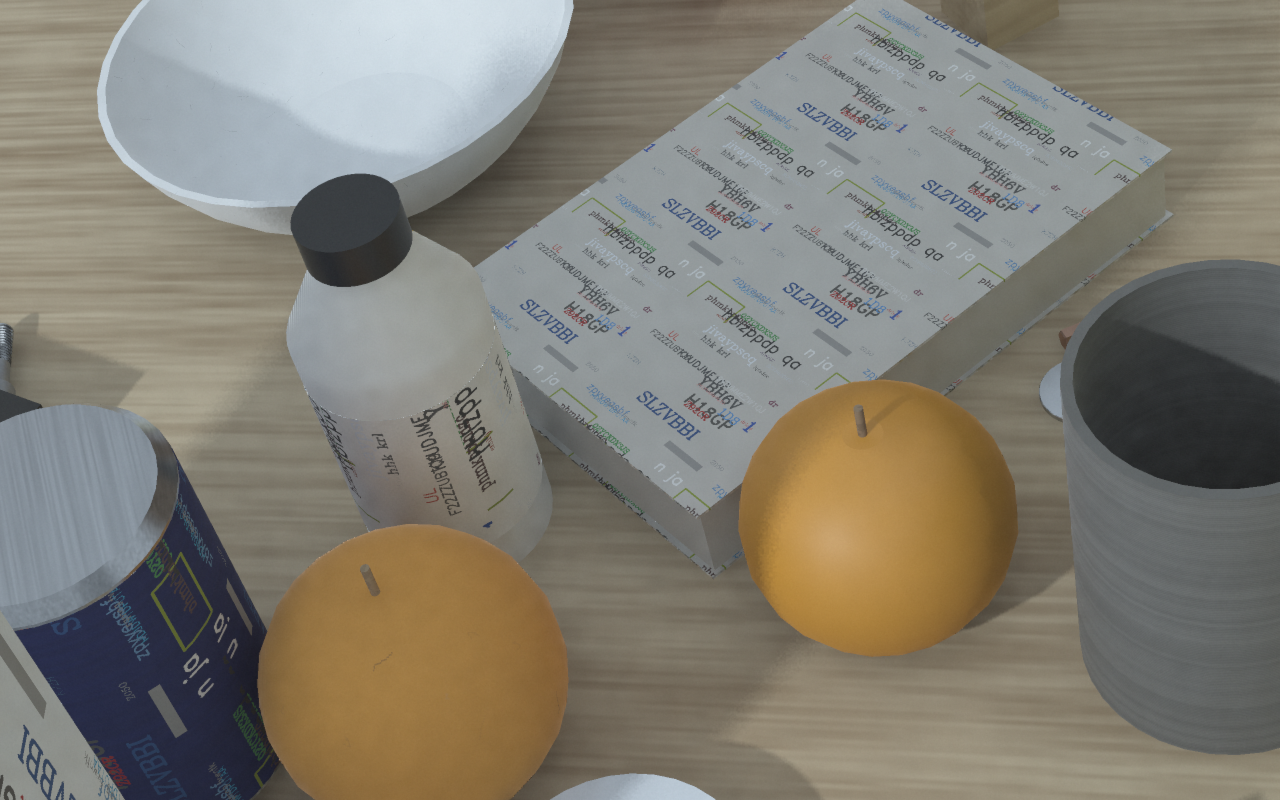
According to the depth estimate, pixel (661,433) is 662 mm from the camera.
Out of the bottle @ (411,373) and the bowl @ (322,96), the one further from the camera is the bowl.
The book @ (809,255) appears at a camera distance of 700 mm.
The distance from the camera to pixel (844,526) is 584 mm.
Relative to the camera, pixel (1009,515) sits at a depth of 601 mm.
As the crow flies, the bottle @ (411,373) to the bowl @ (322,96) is 258 mm.
